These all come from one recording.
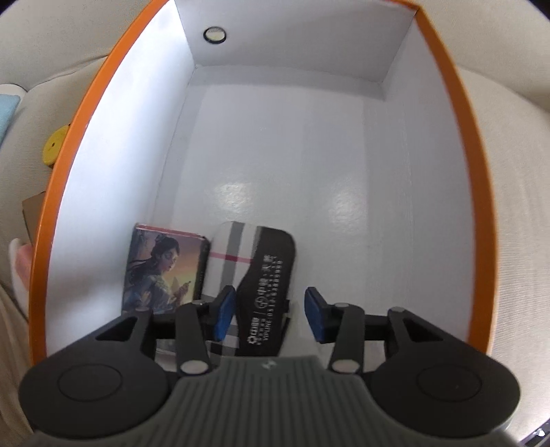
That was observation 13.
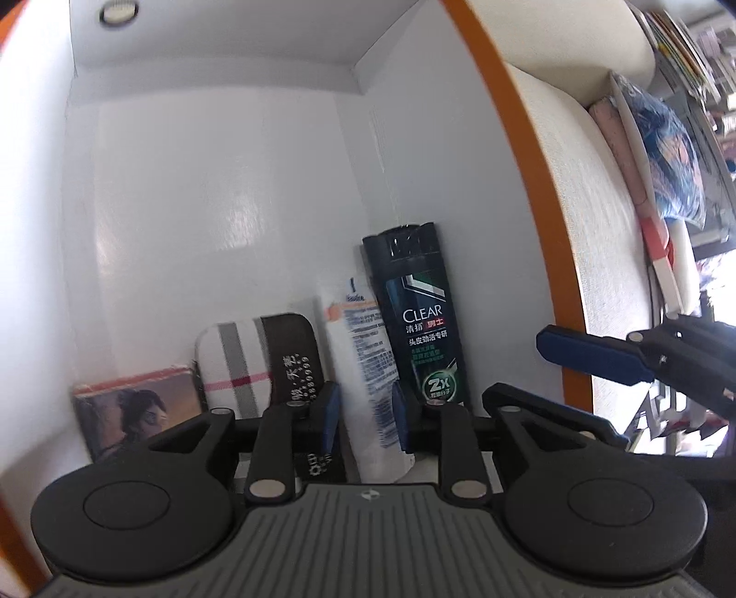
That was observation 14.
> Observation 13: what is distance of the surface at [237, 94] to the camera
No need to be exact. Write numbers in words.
twenty-two centimetres
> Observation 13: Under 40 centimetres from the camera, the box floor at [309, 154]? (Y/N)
Y
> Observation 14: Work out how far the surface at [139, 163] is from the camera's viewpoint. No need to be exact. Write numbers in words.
fourteen centimetres
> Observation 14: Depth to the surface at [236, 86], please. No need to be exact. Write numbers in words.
seventeen centimetres
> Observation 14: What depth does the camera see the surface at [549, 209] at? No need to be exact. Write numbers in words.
sixteen centimetres
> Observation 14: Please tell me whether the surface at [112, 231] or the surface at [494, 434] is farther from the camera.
the surface at [112, 231]
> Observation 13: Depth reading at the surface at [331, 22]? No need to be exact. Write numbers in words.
fifteen centimetres
